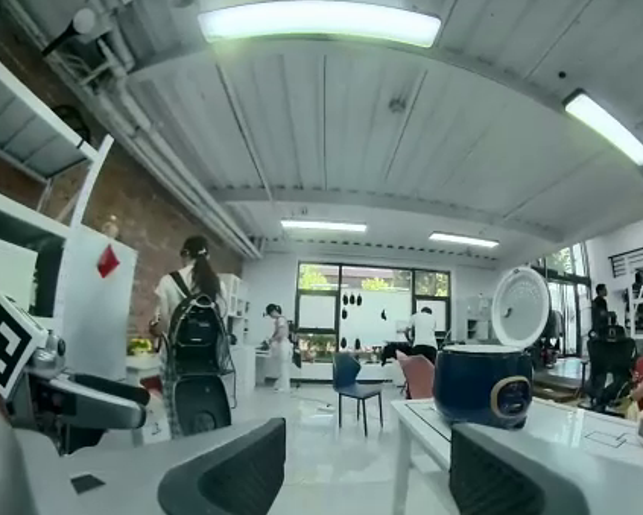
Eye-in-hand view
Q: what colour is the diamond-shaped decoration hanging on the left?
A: It's red.
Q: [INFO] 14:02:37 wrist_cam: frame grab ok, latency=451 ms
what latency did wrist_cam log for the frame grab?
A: The logged latency was 451 ms.
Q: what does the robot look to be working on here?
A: Probably handling the open rice cooker
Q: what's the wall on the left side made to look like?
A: reddish-brown brick
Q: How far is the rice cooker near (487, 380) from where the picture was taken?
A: 0.40 meters.
